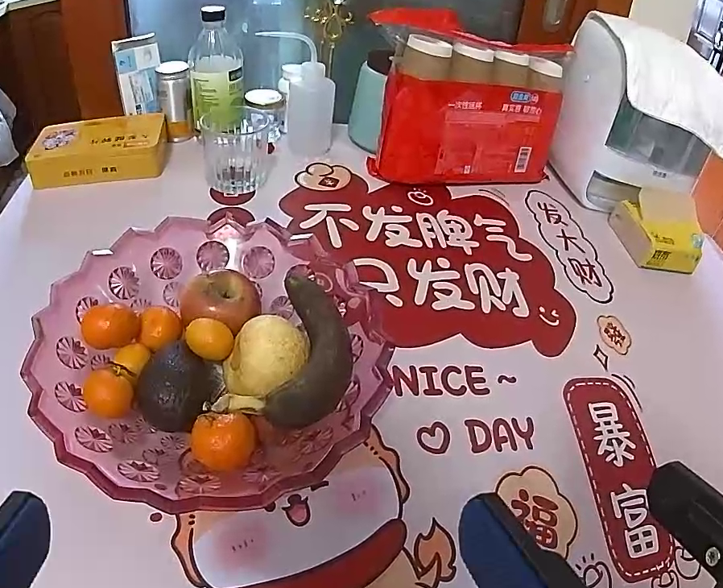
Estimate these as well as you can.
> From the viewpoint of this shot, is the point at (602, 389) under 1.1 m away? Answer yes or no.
Yes
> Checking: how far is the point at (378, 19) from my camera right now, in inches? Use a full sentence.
Relative to the camera, the point at (378, 19) sits at a depth of 20.3 in.
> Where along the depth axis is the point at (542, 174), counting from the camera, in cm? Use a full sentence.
The z-distance from the camera to the point at (542, 174) is 73.0 cm.
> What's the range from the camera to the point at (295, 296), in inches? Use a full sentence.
The camera sees the point at (295, 296) at a depth of 15.2 in.
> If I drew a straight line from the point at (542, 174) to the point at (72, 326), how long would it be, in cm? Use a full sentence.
Measured in 3D, the distance from the point at (542, 174) to the point at (72, 326) is 67.8 cm.
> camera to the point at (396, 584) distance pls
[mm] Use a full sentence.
From where the picture was taken, the point at (396, 584) is about 307 mm away.
